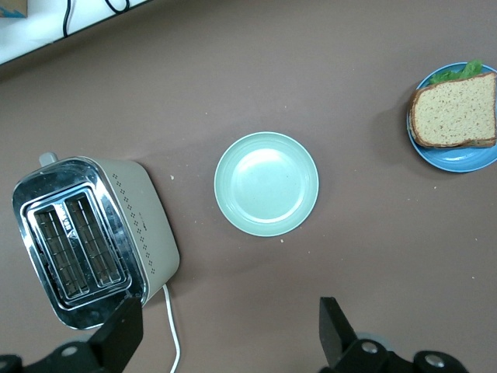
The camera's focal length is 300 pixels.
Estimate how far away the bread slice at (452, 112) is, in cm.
50.8
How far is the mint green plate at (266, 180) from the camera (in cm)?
57.4
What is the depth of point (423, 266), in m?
0.58
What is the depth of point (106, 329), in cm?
11.9
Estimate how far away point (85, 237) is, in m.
0.44
